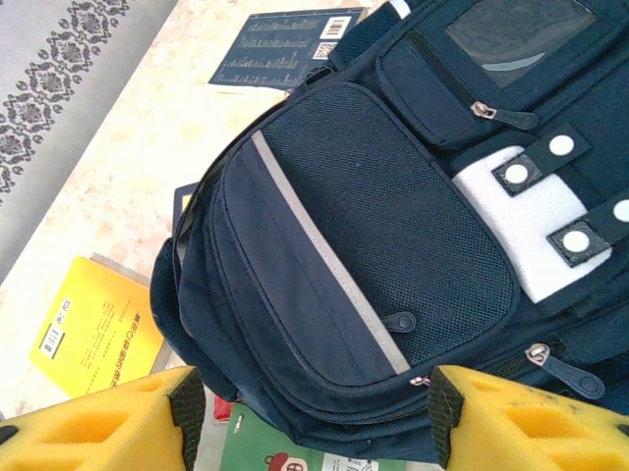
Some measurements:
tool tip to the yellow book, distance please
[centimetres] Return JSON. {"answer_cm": 43.7}
